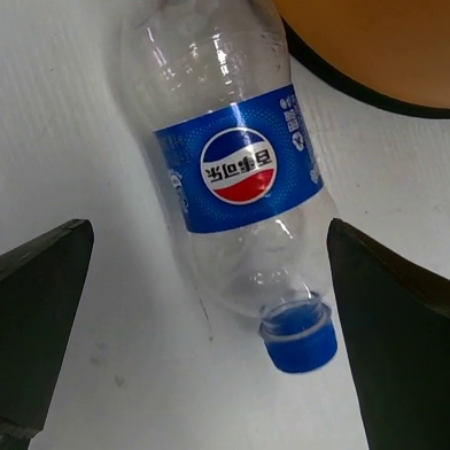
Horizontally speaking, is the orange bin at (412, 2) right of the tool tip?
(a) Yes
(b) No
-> a
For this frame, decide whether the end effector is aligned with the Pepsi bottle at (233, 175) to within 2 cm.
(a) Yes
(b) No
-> a
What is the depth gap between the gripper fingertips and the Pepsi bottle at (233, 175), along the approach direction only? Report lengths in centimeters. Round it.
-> 2 cm.
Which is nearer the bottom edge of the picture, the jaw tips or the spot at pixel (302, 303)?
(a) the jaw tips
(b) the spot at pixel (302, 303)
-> b
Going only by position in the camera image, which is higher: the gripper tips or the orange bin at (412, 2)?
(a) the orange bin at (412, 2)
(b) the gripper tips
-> a
